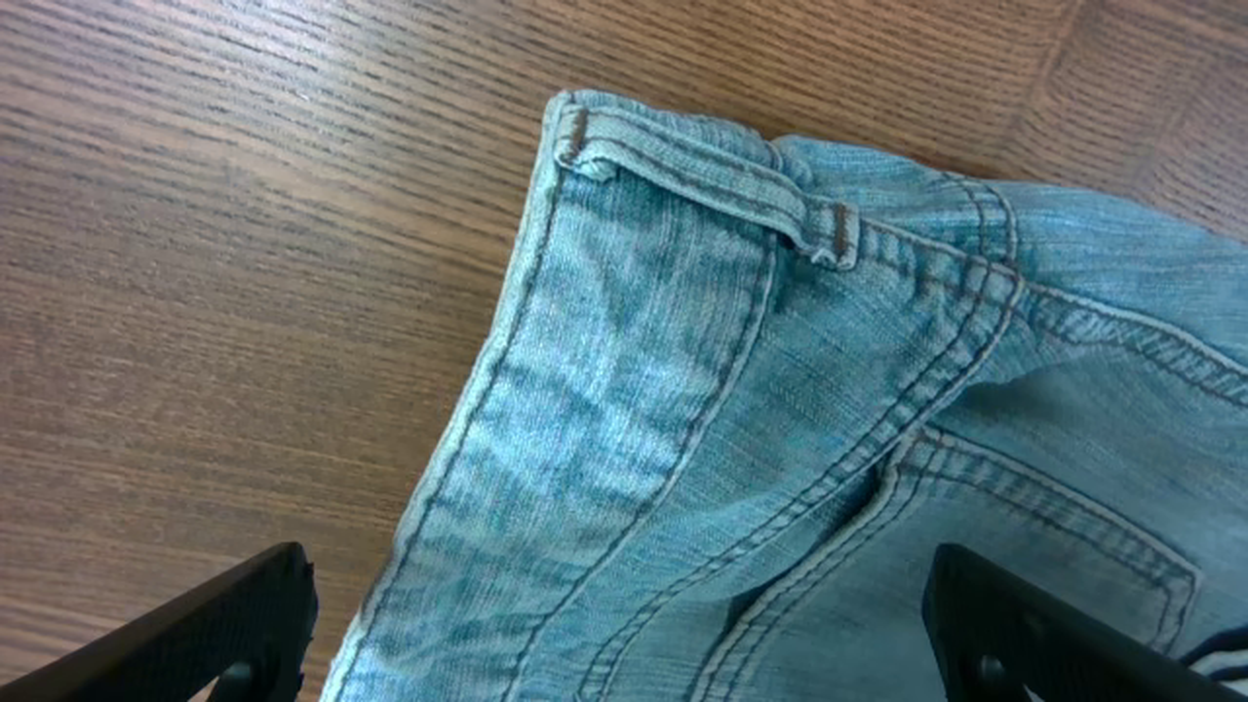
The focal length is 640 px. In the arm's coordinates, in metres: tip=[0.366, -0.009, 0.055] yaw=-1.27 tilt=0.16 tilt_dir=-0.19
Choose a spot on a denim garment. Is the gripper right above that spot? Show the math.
Denim garment: pixel (851, 357)
Where the gripper would land: (610, 477)
Gap right in the picture ≈ 0.049 m
Gap up in the picture ≈ 0.020 m
Picture right, in the arm's axes = (cos(yaw), sin(yaw)) = (cos(-1.27), sin(-1.27)) = (0.296, -0.955)
Picture up, in the arm's axes = (-sin(yaw), cos(yaw)) = (0.955, 0.296)
Move = gap right × picture right + gap up × picture up = 0.049 × (0.296, -0.955) + 0.020 × (0.955, 0.296) = (0.034, -0.041) m
Target = tip + move = (0.366, -0.009) + (0.034, -0.041) = (0.400, -0.050) m
Length of the move = √(0.034² + (-0.041)²) = 0.053 m
Lined up (within 0.02 m)? 0.053 ≥ 0.02, so no
